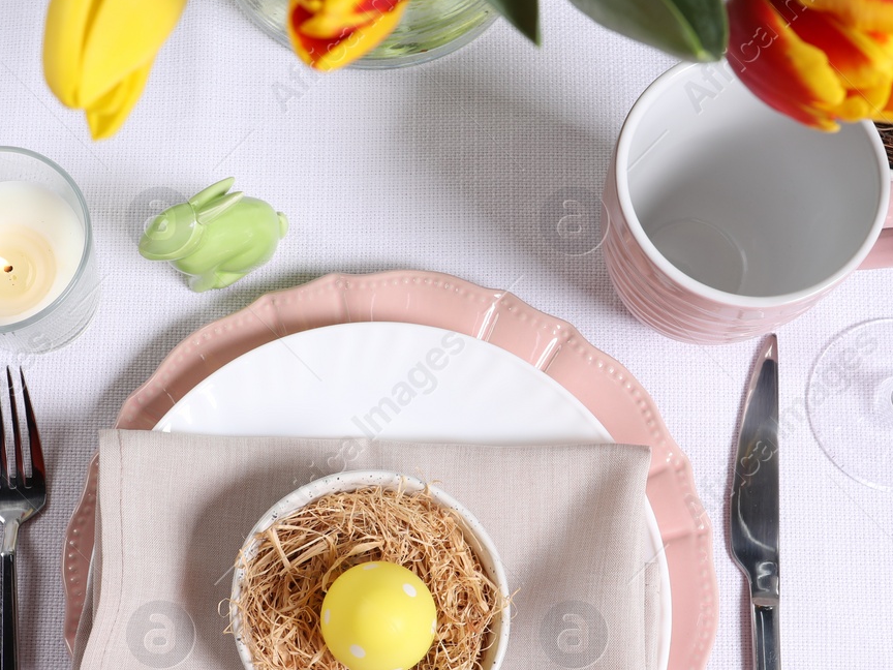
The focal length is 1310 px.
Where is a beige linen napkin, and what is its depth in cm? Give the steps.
Location: (505, 489)
Edge pixels: (94, 588), (659, 604)
Size in pixels = √((659 − 94)² + (604 − 588)²) = 565 px
Physical size ≈ 21.9 cm
Depth = focal length × physical size ÷ size in pixels = 1310 × 21.9 ÷ 565 = 50.8 cm
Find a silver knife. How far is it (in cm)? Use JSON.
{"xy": [765, 602], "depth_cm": 53.6}
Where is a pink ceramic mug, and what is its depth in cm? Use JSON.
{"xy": [752, 208], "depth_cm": 53.2}
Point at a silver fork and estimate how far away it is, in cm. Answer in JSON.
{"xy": [12, 513], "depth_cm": 54.4}
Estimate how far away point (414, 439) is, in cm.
52.6
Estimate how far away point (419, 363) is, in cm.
52.7
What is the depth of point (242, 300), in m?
0.563
